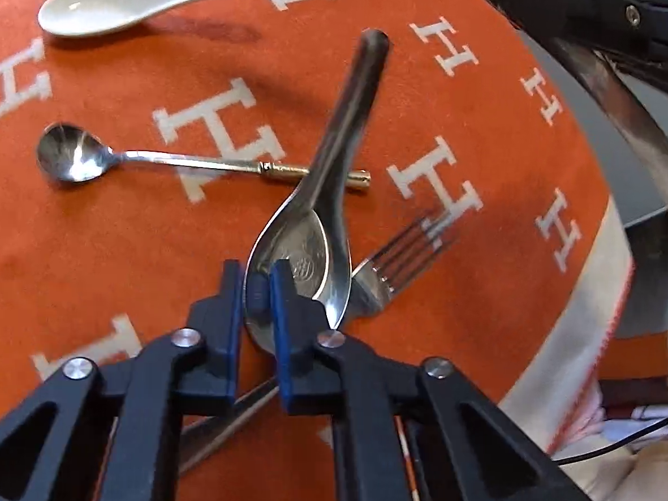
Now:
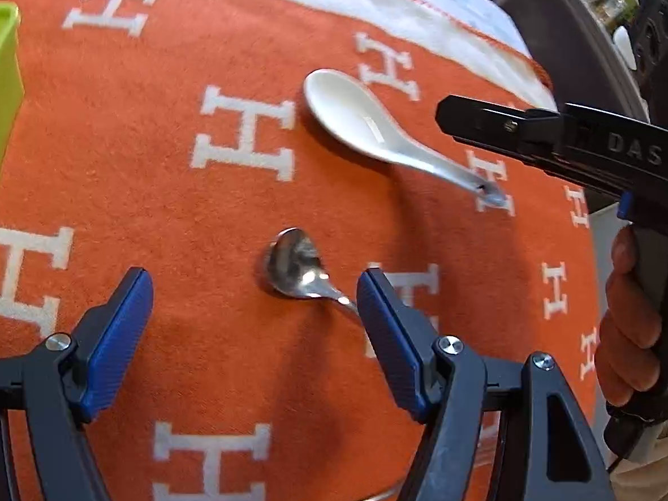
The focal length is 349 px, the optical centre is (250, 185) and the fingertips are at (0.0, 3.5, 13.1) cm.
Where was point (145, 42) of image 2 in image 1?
out of view
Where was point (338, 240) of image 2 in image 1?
[111, 112]
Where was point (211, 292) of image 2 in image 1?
[23, 219]
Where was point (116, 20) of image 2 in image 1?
out of view
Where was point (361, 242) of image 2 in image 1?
[136, 101]
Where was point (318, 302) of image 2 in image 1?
[113, 173]
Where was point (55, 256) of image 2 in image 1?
out of view
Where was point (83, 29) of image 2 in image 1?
out of view
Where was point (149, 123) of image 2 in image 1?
out of view
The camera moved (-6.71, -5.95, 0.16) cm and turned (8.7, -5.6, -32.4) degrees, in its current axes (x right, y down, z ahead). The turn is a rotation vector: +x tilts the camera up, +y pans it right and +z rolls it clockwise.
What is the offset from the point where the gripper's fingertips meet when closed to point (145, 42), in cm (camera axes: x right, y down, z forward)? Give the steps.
Same point in image 1: out of view, so can't triangulate
Depth ≈ 16.6 cm
Right of the camera ≈ -5.5 cm
Down from the camera ≈ -7.5 cm
Offset = (right, down, depth) - fingertips = (-5.5, -7.5, 16.6) - (0.0, 3.5, 13.1) = (-5.5, -11.0, 3.5) cm
Between the fingers? no
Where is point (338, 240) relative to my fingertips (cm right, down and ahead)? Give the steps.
Same point in image 1: (111, 112)
Lens distortion: small
Without the rotation = (111, 112) rotated by (-8.7, 5.6, 32.4) degrees = (194, 115)
Disparity in x = 194 - 338 = -144 px
Pixels from centre = 194 - 250 = -56 px
Depth = (focal length * move right - pixels from centre * move ahead) / disparity = (349 * (-6.71) - (-56) * 0.16) / (-144) = (-2341.79 - (-8.96)) / (-144) = -2332.83 / (-144) = 16.2 cm
Right of the camera = (x - centre x) * depth / focal length = (338 - 250) * 16.2 / 349 = 4.1 cm
Down from the camera = (y - centre y) * depth / focal length = (240 - 185) * 16.2 / 349 = 2.6 cm
Offset = (right, down, depth) - fingertips = (4.1, 2.6, 16.2) - (0.0, 3.5, 13.1) = (4.1, -0.9, 3.1) cm
Between the fingers? no
